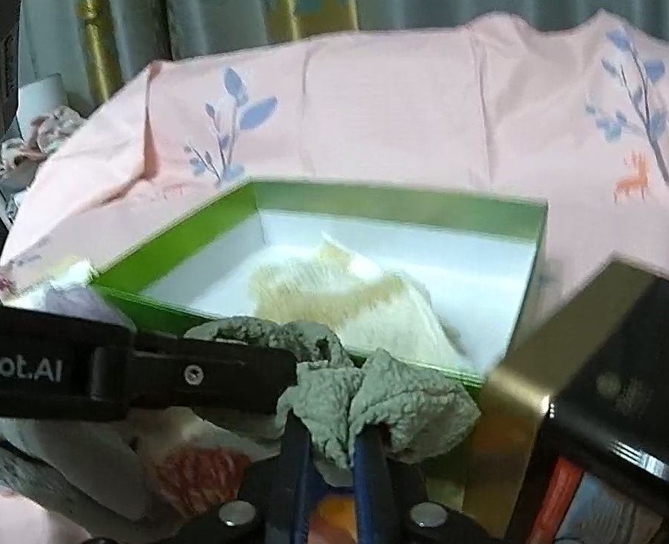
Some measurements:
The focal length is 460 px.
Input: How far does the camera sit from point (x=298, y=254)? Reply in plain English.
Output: From the lens, point (x=298, y=254) is about 42.4 centimeters away.
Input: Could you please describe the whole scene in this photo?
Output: A robot's black gripper is holding a crumpled grey-green cloth, with another black arm reaching in from the left. Behind it is an open container with green sides and a white inside, holding a pale, crumpled item, and a black-and-gold container stands on the right. The background is covered by pale pink fabric printed with blue plants and orange animals.
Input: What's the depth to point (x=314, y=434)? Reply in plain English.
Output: Point (x=314, y=434) is at a depth of 10.4 centimeters.
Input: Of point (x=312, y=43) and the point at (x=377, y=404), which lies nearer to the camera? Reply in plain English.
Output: Comparing point (x=312, y=43) and the point at (x=377, y=404), the smaller distance from the camera belongs to the point at (x=377, y=404).
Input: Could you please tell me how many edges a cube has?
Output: Twelve edges
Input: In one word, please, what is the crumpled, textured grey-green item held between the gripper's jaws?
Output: Cloth
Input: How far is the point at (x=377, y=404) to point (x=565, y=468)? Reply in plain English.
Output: Straight-line distance, the point at (x=377, y=404) to point (x=565, y=468): 6.6 centimeters.
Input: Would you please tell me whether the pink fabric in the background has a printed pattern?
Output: Yes, the pink fabric has a printed pattern.
